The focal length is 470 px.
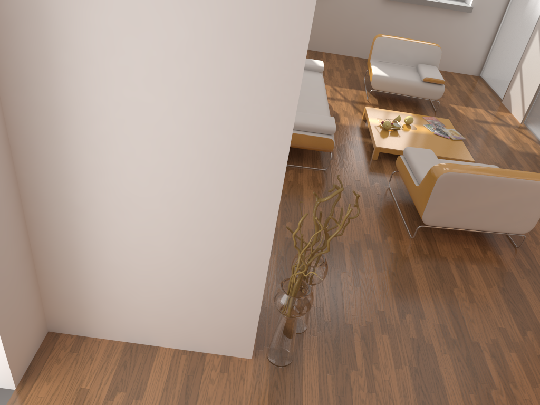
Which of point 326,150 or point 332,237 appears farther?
point 326,150

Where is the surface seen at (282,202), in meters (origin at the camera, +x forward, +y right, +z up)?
(3.87, 0.11, 0.00)

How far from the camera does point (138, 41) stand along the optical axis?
5.34ft

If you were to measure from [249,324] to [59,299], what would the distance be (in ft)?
3.22

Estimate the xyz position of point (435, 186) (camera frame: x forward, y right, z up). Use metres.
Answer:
(3.37, 1.19, 0.12)

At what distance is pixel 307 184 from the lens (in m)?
4.14

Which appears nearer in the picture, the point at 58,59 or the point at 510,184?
the point at 58,59

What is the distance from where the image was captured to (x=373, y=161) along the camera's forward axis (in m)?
4.67

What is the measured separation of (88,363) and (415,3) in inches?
262

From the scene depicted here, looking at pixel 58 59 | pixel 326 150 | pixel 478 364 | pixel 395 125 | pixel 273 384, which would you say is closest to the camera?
pixel 58 59

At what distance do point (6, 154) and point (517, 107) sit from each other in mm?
6239

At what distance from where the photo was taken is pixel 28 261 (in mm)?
2203

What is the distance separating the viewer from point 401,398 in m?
2.51

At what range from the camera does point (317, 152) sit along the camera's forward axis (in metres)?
4.68

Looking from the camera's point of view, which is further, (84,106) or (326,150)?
(326,150)

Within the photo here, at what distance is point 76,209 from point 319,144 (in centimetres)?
259

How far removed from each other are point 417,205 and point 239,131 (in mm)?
2228

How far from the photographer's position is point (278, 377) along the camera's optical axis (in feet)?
8.23

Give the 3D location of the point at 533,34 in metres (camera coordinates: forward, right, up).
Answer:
(6.07, 3.43, 2.18)

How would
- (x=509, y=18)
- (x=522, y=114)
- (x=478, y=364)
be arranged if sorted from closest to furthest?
(x=478, y=364) → (x=522, y=114) → (x=509, y=18)

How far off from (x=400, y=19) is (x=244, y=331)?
6213 mm

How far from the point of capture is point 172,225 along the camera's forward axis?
208cm

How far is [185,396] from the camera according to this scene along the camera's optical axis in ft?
7.70
